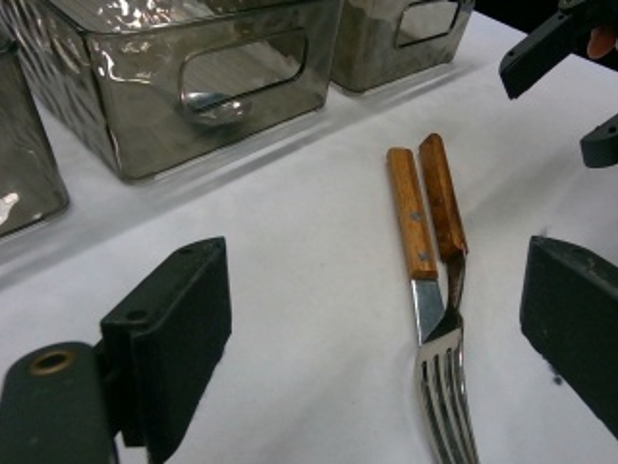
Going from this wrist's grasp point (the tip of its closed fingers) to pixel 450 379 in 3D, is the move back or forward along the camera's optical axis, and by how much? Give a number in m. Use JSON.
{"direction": "forward", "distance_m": 0.050}

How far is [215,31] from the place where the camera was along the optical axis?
0.641 ft

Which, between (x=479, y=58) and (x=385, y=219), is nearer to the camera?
(x=385, y=219)

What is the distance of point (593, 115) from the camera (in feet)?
1.150

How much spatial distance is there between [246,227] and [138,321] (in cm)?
14.4

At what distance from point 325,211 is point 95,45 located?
4.88 inches

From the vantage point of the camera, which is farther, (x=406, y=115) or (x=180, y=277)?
(x=406, y=115)

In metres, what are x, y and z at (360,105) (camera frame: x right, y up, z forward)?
(0.038, 0.093, 0.307)

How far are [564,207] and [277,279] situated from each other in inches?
7.54

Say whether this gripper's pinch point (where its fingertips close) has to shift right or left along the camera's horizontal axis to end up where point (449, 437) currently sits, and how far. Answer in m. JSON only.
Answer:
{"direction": "right", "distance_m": 0.031}

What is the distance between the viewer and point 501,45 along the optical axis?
0.431m

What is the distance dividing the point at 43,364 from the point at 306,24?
0.716 feet

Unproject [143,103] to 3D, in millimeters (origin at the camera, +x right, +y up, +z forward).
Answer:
(-74, 58, 194)

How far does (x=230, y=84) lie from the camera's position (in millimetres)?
287

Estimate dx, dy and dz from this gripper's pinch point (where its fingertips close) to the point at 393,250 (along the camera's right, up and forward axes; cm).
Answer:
(2.4, -0.2, 9.9)

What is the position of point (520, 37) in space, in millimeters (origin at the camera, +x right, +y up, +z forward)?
(239, 220, 454)

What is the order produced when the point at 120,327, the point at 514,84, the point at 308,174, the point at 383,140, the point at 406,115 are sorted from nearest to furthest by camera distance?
the point at 120,327, the point at 514,84, the point at 308,174, the point at 383,140, the point at 406,115

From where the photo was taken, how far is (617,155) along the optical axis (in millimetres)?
164

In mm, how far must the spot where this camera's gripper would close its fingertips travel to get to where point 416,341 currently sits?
79

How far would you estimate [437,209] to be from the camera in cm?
22.4

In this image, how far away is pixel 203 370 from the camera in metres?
0.087

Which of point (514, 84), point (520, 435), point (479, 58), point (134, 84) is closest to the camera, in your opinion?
point (520, 435)

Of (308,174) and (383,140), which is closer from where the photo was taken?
(308,174)

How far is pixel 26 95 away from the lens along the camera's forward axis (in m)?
0.162

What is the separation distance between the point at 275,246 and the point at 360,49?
0.167 m

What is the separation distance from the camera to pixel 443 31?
1.118ft

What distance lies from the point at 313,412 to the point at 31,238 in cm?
14.2
